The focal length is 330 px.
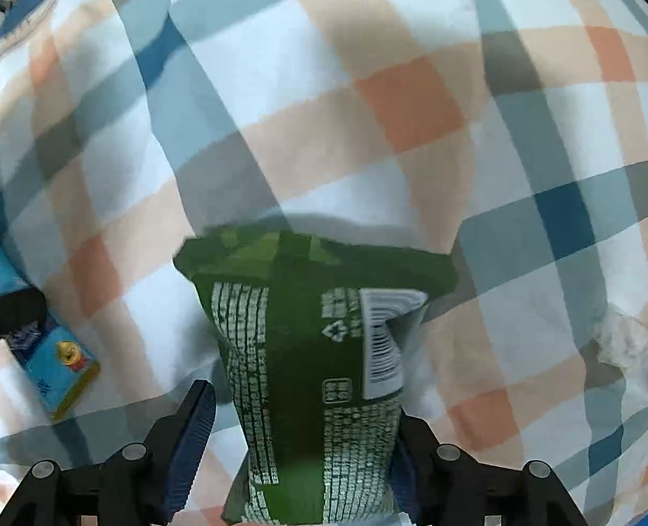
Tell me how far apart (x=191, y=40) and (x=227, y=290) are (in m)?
0.103

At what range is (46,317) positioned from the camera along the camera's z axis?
0.355ft

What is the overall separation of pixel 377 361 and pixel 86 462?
16.5 cm

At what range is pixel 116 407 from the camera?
0.365 feet

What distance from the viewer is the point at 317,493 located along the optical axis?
0.079 metres

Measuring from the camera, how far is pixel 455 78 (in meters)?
0.100

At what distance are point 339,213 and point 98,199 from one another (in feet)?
0.313

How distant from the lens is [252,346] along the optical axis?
7.6 cm

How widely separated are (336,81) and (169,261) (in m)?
0.085

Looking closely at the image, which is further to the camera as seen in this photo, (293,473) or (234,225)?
(234,225)

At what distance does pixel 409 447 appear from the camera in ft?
0.244

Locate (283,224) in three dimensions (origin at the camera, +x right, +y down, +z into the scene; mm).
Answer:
(-13, -12, 105)

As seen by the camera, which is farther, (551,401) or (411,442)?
(551,401)

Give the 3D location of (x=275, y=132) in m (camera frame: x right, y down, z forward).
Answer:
(-0.015, -0.044, 0.103)

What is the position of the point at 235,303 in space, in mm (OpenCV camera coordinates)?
(-21, 10, 78)

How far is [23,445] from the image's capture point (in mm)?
118

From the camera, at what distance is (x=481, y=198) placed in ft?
0.353

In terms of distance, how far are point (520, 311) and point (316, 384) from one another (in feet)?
0.287

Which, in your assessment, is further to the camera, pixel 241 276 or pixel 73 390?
pixel 73 390

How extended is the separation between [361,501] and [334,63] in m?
0.142

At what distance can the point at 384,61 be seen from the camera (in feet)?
0.322
